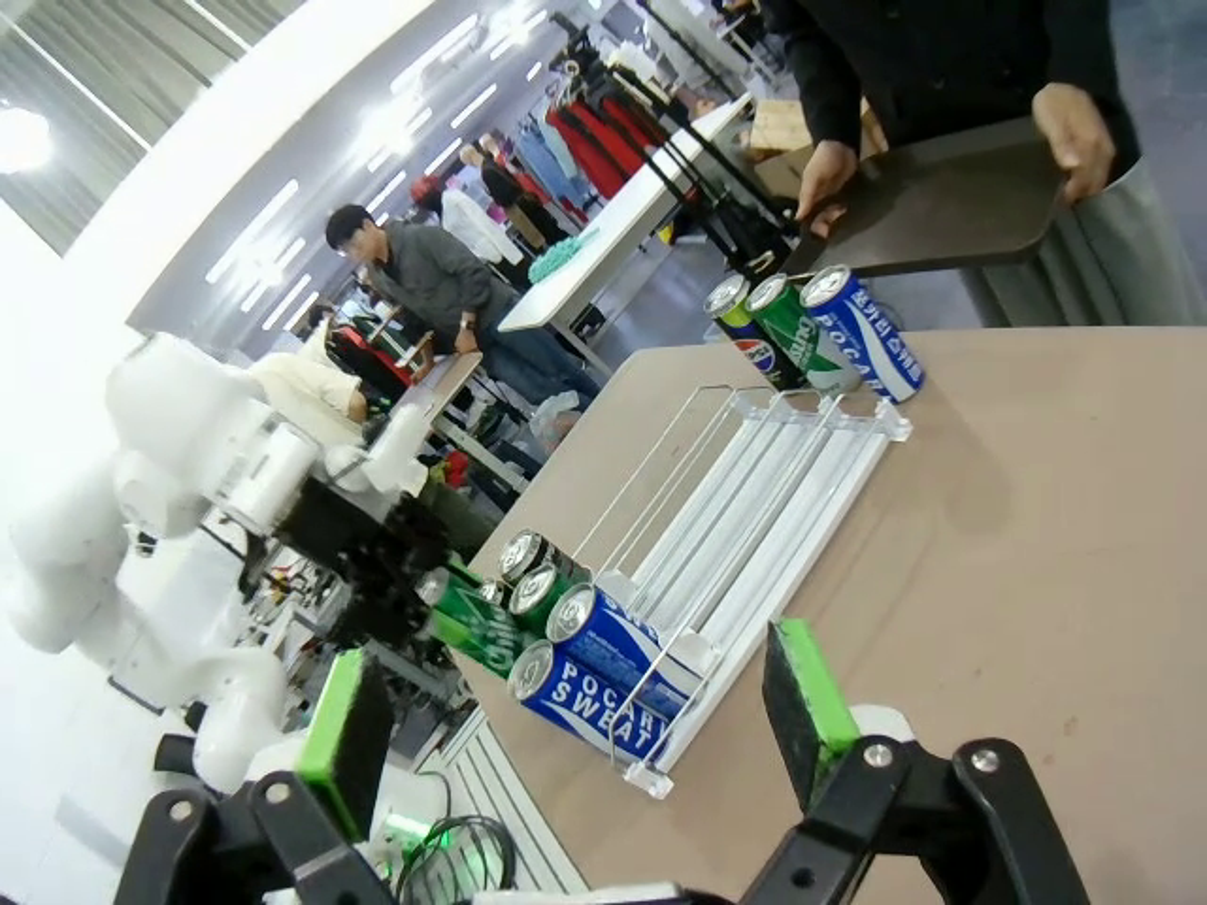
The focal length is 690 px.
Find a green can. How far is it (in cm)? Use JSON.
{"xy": [777, 310], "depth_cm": 61.6}
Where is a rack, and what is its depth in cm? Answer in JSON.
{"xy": [730, 528], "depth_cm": 65.0}
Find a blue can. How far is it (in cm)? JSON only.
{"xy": [836, 300], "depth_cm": 53.5}
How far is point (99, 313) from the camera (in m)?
3.267
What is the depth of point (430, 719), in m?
2.886
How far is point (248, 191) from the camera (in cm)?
383.6
